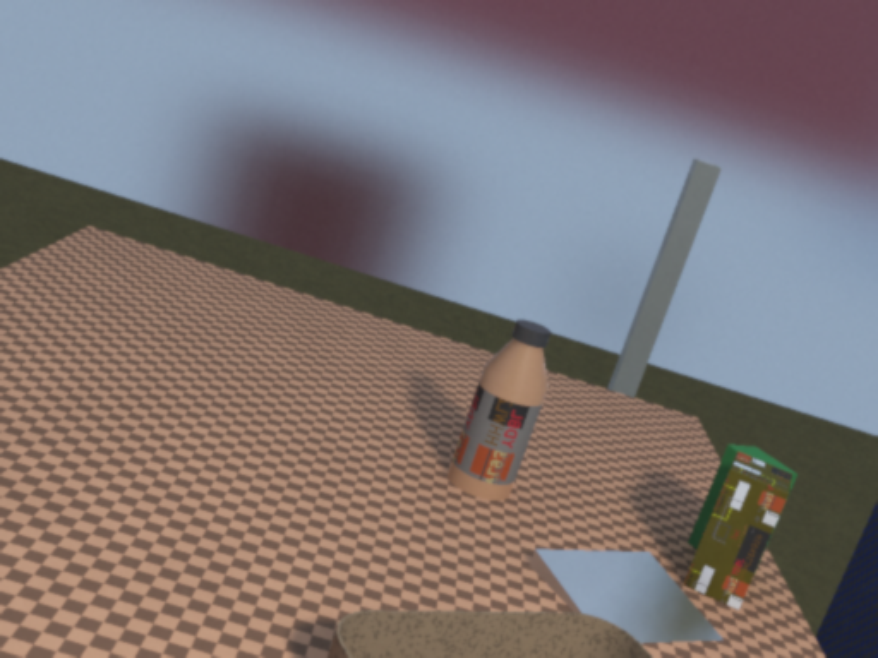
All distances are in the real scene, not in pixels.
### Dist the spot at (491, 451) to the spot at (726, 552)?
20.2 centimetres

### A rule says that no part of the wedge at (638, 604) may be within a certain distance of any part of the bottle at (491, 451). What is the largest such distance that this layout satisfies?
10.2 centimetres

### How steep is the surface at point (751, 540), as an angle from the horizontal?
90 degrees

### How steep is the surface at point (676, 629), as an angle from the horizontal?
8 degrees

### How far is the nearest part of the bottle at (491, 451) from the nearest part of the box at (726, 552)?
15.9 centimetres

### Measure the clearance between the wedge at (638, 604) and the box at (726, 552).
2.1 centimetres

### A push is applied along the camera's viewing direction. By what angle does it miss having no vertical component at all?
15 degrees

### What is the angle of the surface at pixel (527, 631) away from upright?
0 degrees

